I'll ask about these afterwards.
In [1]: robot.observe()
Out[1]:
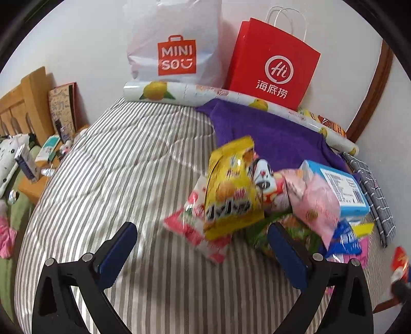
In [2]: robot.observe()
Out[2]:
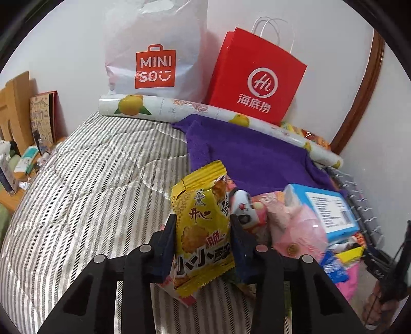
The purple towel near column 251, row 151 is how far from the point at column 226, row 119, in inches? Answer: 3.7 inches
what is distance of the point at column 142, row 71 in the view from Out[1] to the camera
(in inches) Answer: 11.6 inches
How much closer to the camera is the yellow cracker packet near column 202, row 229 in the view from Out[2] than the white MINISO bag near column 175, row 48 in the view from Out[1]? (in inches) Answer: 6.8 inches
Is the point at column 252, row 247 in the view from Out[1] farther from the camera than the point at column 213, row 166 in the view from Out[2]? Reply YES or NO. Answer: YES
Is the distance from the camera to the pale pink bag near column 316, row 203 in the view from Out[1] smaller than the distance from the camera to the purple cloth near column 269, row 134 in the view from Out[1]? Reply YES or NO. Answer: YES
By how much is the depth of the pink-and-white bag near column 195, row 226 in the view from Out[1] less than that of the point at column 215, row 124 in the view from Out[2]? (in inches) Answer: 7.4 inches
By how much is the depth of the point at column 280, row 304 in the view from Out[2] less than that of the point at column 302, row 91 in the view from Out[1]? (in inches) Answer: 11.9 inches
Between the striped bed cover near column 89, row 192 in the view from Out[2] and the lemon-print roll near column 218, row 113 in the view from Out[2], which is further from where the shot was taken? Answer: the lemon-print roll
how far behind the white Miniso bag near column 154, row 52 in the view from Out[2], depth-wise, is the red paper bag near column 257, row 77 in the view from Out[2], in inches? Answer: 3.1 inches
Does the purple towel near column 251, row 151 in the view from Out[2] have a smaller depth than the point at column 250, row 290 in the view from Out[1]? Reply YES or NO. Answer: NO
